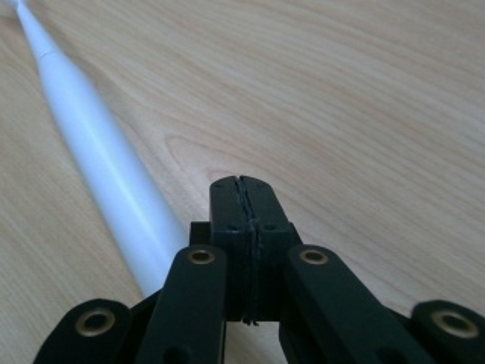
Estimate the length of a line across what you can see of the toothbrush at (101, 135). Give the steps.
Actual span: about 2.4 cm
Edge pixels: (72, 151), (119, 127)
Span in the image = sqrt((119 - 72)^2 + (151 - 127)^2) = 53 px
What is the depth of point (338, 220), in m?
0.14
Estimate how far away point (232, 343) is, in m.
0.12
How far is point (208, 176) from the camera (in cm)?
15.2
